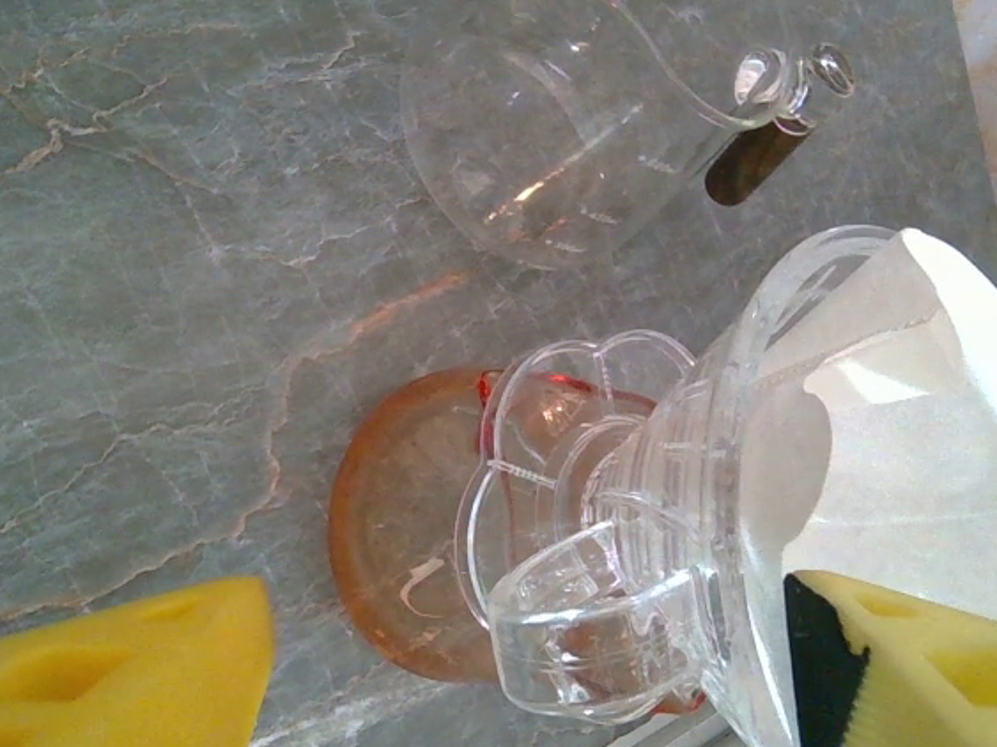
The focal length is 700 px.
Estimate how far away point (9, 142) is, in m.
0.191
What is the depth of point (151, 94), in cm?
21.4
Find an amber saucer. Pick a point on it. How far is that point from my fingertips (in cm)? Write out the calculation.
Where the fingertips would meet: at (522, 609), depth ≈ 9.4 cm
Amber saucer: at (390, 546), depth ≈ 23.4 cm
Ahead = object depth - fingertip depth = 23.4 - 9.4 = 14.0 cm
Right of the fingertips ≈ -4.3 cm
Down from the fingertips ≈ 3.1 cm
Total distance = sqrt(ahead^2 + right^2 + down^2) = sqrt(14.0^2 + (-4.3)^2 + 3.1^2) = 15.0 cm
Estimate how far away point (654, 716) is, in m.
0.289
